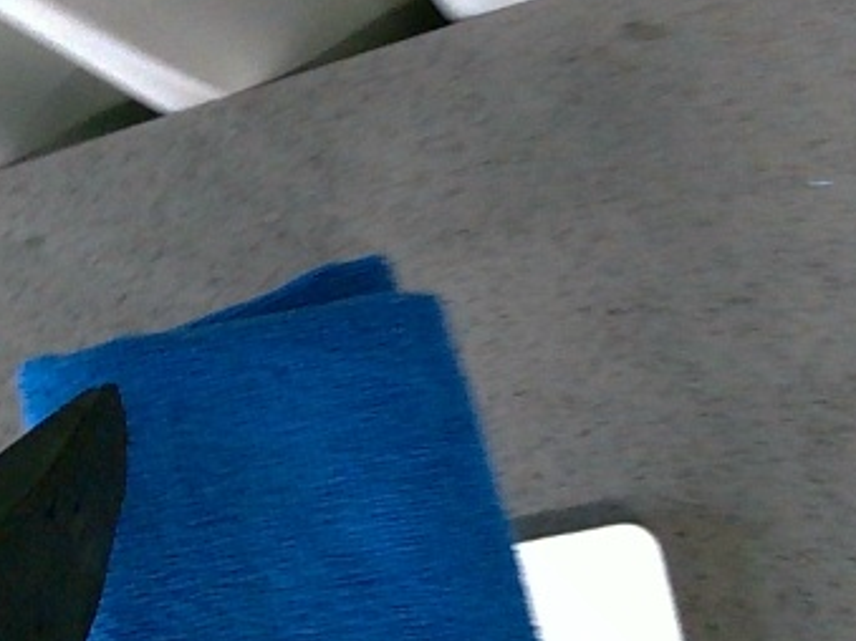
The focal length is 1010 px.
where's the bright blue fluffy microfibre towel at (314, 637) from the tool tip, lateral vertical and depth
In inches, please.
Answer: Left by 1.2 inches, down by 4.1 inches and forward by 2.2 inches.
